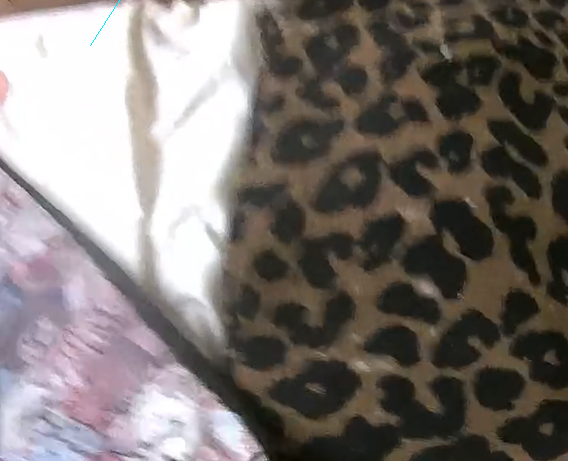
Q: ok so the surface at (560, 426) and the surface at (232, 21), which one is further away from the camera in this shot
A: The surface at (232, 21) is further.
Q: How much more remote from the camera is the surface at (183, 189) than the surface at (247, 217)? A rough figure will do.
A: 8 centimetres more distance.
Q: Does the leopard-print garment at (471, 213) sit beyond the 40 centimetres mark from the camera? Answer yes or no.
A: no
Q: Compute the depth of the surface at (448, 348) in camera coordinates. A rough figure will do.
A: I'd estimate 18 centimetres.
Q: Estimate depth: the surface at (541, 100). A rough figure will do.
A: It's roughly 22 centimetres from the lens.
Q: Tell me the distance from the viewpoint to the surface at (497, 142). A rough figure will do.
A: Somewhere near 20 centimetres.
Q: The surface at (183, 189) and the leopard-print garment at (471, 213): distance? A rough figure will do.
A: Straight line: 14 centimetres.
